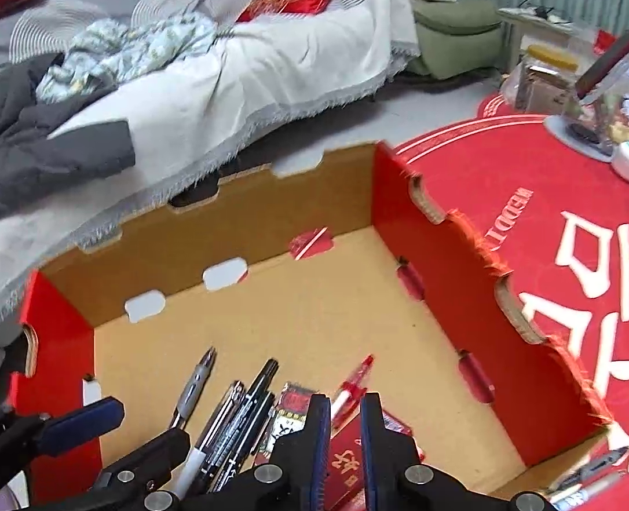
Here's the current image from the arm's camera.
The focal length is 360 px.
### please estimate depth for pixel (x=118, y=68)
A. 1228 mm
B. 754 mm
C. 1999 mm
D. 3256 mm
B.

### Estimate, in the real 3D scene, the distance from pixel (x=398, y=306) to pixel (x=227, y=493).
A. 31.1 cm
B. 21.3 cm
B.

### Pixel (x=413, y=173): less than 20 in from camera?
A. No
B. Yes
B.

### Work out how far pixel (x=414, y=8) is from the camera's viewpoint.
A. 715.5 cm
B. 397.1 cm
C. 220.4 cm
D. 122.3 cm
D.

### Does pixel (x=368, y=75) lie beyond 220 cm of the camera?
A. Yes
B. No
B.

